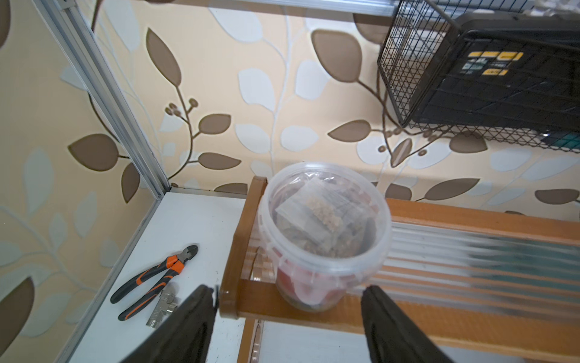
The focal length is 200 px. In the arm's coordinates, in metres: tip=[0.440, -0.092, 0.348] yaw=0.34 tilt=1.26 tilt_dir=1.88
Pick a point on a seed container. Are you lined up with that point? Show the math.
Seed container: at (324, 226)
Going straight down, the gripper lands at: (283, 320)
Offset right in the picture ≈ 0.017 m
Offset up in the picture ≈ 0.027 m
Picture right, in the arm's axes = (cos(yaw), sin(yaw)) = (cos(0.34), sin(0.34)) = (0.943, 0.333)
Picture up, in the arm's axes = (-sin(yaw), cos(yaw)) = (-0.333, 0.943)
Move = offset right × picture right + offset up × picture up = 0.017 × (0.943, 0.333) + 0.027 × (-0.333, 0.943) = (0.007, 0.031) m
New position = tip + move = (0.440, -0.092) + (0.007, 0.031) = (0.447, -0.061) m
Length of the move = √(0.007² + 0.031²) = 0.032 m
Lined up (within 0.02 m)? 0.032 ≥ 0.02, so no
